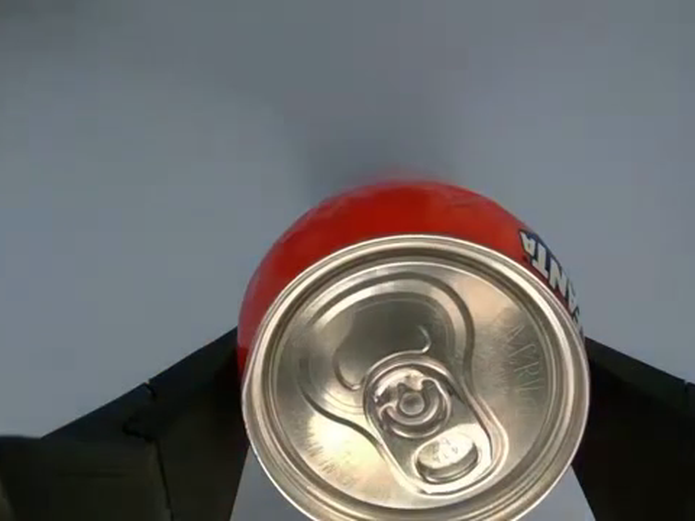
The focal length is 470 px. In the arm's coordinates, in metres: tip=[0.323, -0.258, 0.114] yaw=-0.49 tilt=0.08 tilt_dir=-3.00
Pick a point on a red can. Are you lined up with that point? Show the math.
Red can: at (413, 290)
Going straight down, the gripper lands at: (401, 347)
Error right in the picture ≈ 0.001 m
Error up in the picture ≈ 0.026 m
Picture right, in the arm's axes = (cos(yaw), sin(yaw)) = (cos(-0.49), sin(-0.49)) = (0.882, -0.471)
Picture up, in the arm's axes = (-sin(yaw), cos(yaw)) = (0.471, 0.882)
Move = error right × picture right + error up × picture up = 0.001 × (0.882, -0.471) + 0.026 × (0.471, 0.882) = (0.013, 0.022) m
Target = tip + move = (0.323, -0.258) + (0.013, 0.022) = (0.336, -0.236) m
Length of the move = √(0.013² + 0.022²) = 0.026 m
Lined up (within 0.02 m)? 0.026 ≥ 0.02, so no
